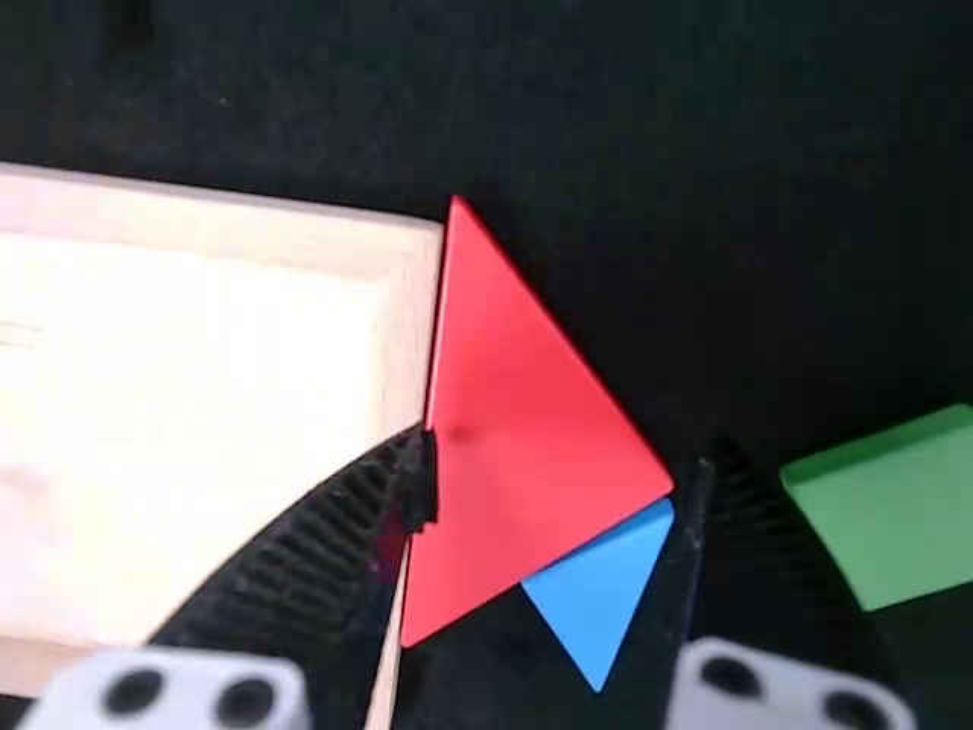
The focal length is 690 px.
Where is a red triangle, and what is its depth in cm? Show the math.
Location: (502, 397)
Endpoints: (426, 422), (650, 447)
Size in pixels = √((650 - 426)² + (447 - 422)²) = 225 px
Real size ≈ 4.5 cm
Distance from the camera = focal length · real size / size in pixels = 690 · 4.5 / 225 = 13.8 cm
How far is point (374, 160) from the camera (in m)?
0.12
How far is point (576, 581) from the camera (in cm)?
15.0
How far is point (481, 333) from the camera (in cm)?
13.0
